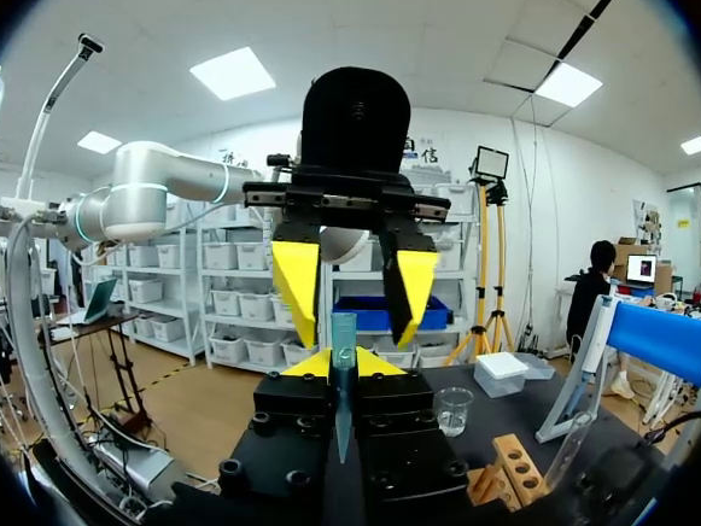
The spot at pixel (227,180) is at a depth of 50.6 cm.
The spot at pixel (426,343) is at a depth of 211.6 cm.
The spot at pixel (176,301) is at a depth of 253.5 cm.
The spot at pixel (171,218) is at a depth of 206.0 cm.
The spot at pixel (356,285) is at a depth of 242.2 cm.
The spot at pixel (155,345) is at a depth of 215.0 cm.
